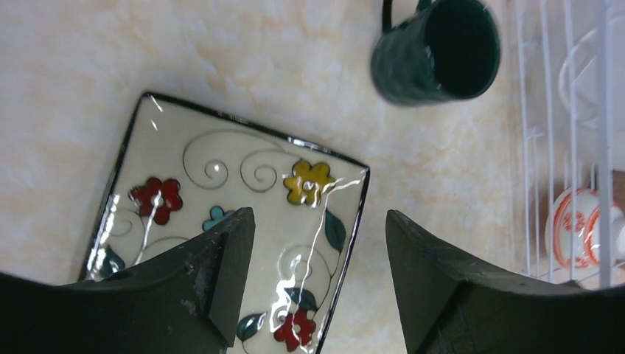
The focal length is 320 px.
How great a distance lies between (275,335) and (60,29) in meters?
0.304

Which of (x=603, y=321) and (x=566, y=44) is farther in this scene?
(x=566, y=44)

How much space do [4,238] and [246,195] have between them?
175 mm

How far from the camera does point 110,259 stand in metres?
0.241

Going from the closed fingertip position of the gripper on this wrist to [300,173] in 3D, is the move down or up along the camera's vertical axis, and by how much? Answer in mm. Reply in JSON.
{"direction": "up", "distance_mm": 22}

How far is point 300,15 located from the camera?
0.972 ft

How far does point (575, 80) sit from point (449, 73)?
5.45 inches

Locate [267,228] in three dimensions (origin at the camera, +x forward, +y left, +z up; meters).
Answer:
(0.290, 0.046, -0.047)

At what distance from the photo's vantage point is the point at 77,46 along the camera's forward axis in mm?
235

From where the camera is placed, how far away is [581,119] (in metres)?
0.336

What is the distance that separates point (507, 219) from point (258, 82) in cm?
36.5

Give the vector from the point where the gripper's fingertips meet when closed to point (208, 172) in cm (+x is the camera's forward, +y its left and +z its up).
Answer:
(11.8, 9.1, 2.3)

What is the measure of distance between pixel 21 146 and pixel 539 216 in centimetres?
57.6

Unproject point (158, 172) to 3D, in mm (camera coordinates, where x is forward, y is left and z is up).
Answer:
(251, 126, 3)

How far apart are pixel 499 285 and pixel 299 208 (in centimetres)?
24.1

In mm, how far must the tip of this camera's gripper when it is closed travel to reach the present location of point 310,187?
151

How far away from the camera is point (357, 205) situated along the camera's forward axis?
31.5cm

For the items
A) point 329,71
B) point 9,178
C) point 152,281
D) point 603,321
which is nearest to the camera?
point 603,321

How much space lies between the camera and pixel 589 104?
0.330 meters

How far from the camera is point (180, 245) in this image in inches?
3.87

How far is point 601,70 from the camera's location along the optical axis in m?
0.288

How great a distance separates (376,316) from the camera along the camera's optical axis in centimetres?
35.7

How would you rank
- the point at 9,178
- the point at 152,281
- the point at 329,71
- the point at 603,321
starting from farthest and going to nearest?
the point at 329,71 → the point at 9,178 → the point at 152,281 → the point at 603,321

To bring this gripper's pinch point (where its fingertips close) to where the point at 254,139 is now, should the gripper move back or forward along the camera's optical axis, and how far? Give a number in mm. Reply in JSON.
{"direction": "forward", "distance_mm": 123}

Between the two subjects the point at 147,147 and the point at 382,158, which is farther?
the point at 382,158

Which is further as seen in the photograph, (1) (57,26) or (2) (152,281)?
(1) (57,26)

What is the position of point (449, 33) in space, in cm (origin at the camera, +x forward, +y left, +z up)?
(30.5, -12.7, 13.8)
